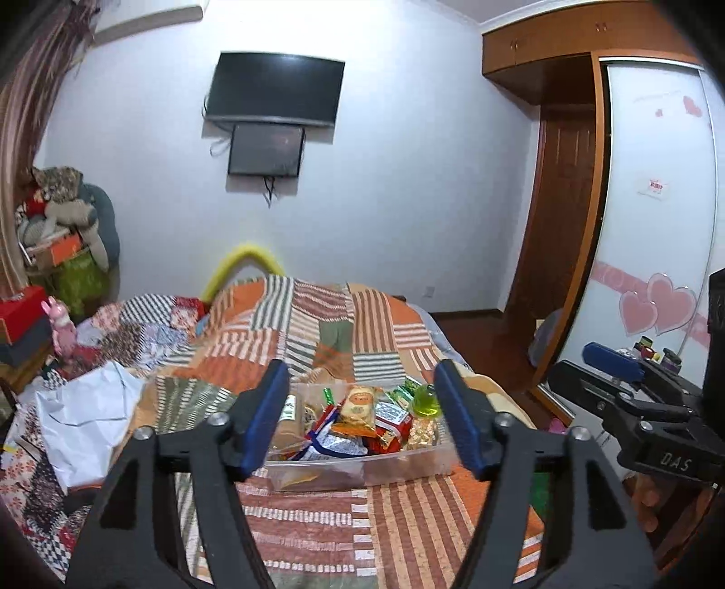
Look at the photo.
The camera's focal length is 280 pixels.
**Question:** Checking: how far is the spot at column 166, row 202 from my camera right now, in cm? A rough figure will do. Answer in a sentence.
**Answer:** The camera is separated from the spot at column 166, row 202 by 123 centimeters.

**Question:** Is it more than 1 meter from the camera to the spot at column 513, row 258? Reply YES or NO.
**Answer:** YES

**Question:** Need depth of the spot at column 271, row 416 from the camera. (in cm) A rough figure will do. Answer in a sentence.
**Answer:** The spot at column 271, row 416 appears at a camera distance of 9 centimeters.

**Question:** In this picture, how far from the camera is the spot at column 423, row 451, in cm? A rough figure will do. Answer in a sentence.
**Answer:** In this image, the depth of the spot at column 423, row 451 is roughly 30 centimeters.

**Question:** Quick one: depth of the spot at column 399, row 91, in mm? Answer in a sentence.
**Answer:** Measured from the camera, the spot at column 399, row 91 is 1415 millimeters away.

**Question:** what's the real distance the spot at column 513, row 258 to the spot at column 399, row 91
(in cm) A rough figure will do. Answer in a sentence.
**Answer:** The spot at column 513, row 258 and the spot at column 399, row 91 are 167 centimeters apart.

